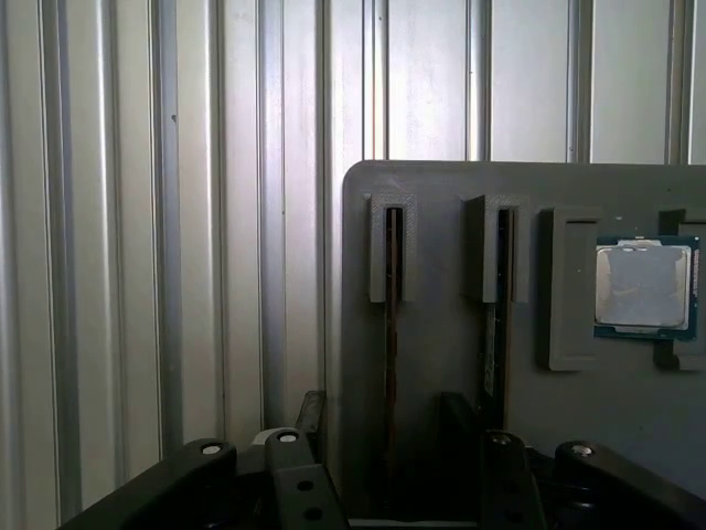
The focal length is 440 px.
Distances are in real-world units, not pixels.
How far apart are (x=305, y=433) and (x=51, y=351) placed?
0.381 feet

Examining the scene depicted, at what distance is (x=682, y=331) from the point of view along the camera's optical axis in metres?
0.15

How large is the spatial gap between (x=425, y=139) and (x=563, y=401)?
112 millimetres

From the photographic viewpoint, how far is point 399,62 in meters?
0.16

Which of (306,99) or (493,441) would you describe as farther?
(306,99)

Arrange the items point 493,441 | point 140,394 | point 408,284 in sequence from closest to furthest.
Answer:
1. point 493,441
2. point 408,284
3. point 140,394

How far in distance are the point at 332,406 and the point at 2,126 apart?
16.2 cm

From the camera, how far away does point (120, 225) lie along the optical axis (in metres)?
0.16

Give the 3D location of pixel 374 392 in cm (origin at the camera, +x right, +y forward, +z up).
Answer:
(0.8, 16.5, -4.6)

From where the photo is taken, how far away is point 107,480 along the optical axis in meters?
0.17

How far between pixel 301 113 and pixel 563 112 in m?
0.10

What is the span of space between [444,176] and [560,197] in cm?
4.4

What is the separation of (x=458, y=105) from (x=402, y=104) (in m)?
0.02

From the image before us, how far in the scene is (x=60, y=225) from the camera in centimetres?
16.3

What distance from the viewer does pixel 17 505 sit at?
16.8 cm

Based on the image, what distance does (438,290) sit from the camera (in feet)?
0.53

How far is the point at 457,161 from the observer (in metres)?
0.16

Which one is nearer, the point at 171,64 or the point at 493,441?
the point at 493,441

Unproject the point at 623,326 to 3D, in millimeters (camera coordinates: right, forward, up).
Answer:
(98, 157, -21)

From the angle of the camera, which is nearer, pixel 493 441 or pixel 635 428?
pixel 493 441

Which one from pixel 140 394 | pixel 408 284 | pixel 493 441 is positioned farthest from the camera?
pixel 140 394

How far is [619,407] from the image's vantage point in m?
0.17

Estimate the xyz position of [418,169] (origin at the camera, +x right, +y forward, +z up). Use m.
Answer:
(0.024, 0.160, 0.037)
